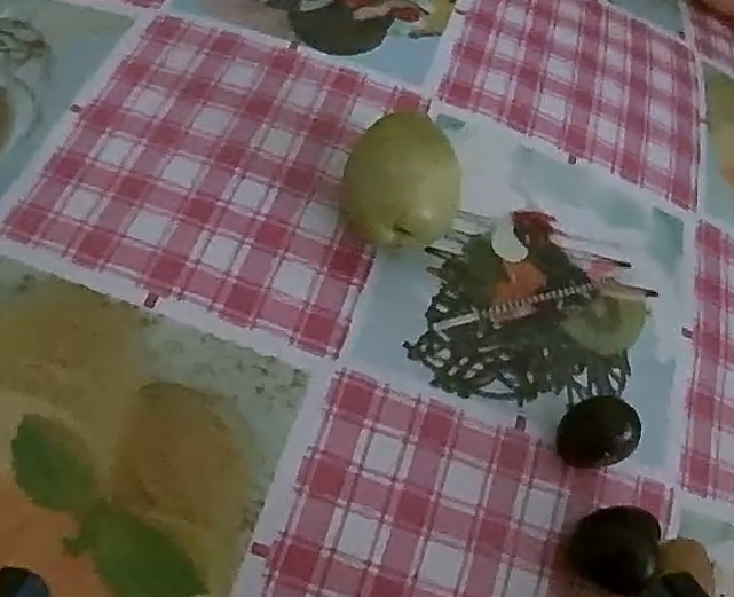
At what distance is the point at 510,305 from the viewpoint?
242mm

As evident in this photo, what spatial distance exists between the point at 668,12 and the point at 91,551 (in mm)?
395

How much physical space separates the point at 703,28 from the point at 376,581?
1.180 ft

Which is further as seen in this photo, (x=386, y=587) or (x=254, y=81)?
(x=254, y=81)

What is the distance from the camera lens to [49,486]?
0.597 ft

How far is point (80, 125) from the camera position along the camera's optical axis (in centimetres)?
24.4

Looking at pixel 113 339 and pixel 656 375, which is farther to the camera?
pixel 656 375

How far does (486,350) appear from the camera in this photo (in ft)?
0.759

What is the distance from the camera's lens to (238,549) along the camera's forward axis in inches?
7.29

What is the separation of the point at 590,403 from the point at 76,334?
6.34 inches

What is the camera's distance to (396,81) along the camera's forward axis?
282mm

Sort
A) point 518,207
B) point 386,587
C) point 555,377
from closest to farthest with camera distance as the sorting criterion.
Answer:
1. point 386,587
2. point 555,377
3. point 518,207

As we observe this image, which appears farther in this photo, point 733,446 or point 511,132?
point 511,132

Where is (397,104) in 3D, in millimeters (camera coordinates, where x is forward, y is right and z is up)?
(276, 13, 78)

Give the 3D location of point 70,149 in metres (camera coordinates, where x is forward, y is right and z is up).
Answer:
(0.238, -0.108, 0.056)

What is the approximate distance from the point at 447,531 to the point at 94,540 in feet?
0.337

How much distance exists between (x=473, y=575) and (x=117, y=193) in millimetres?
172

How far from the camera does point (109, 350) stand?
8.07 inches

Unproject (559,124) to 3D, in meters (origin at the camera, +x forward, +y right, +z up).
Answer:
(0.289, 0.083, 0.076)

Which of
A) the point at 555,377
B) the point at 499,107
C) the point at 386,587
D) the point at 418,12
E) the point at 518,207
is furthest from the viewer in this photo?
the point at 418,12

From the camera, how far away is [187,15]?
0.916ft

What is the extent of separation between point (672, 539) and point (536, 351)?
8.0 centimetres

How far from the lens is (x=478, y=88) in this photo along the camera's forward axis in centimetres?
29.0
